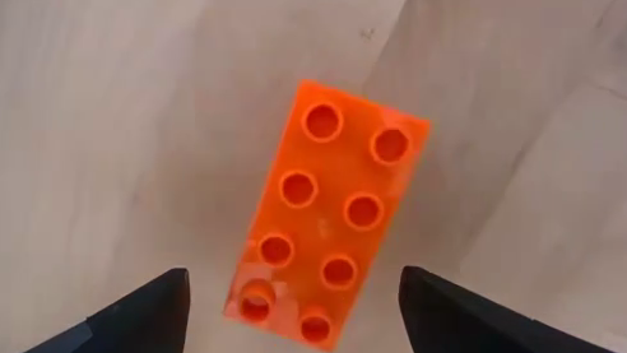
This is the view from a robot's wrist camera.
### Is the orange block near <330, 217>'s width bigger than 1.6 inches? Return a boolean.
False

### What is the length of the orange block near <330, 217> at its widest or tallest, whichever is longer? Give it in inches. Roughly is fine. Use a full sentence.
Lengthwise, the orange block near <330, 217> comes in at around 2 inches.

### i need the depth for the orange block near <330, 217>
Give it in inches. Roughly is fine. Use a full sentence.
The range from the camera to the orange block near <330, 217> is 4 inches.

